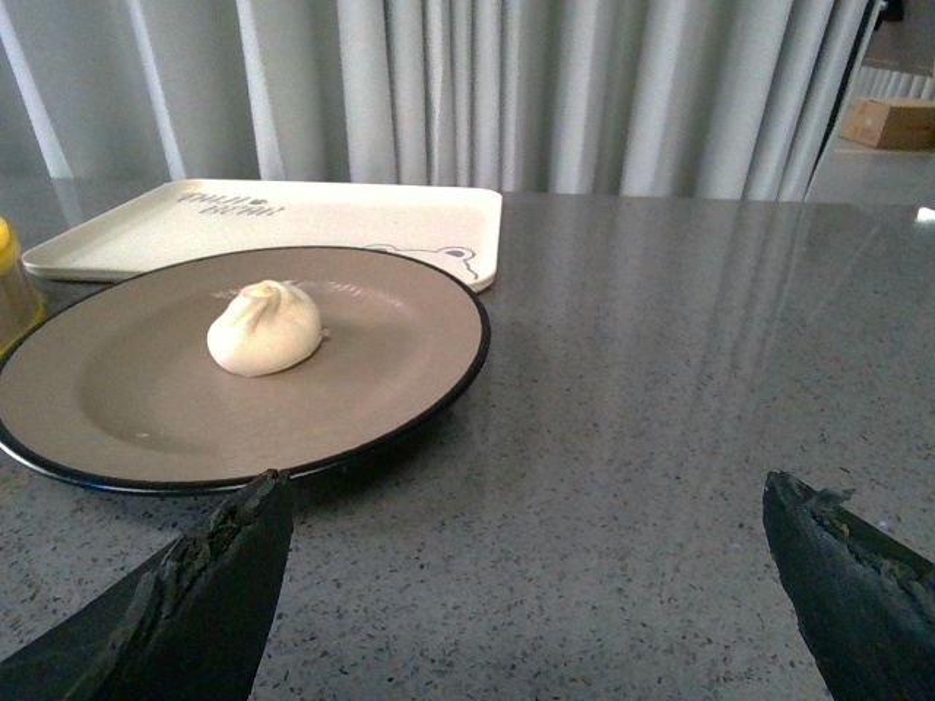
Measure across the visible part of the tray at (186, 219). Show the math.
Real span: about 38.7 cm
Opposite edges: (73, 228), (498, 239)
Apparent span = sqrt((498 - 73)^2 + (239 - 228)^2) = 425 px
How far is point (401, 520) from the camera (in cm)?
24.5
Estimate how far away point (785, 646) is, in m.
0.196
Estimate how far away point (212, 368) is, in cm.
31.1
